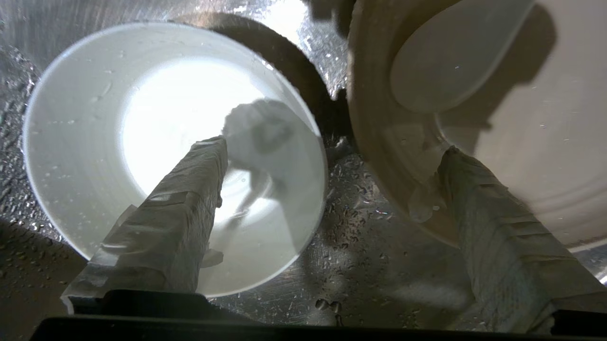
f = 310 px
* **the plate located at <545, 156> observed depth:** 17.5 cm.
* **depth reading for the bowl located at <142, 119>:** 15.6 cm.
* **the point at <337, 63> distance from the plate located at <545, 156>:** 13.1 cm.
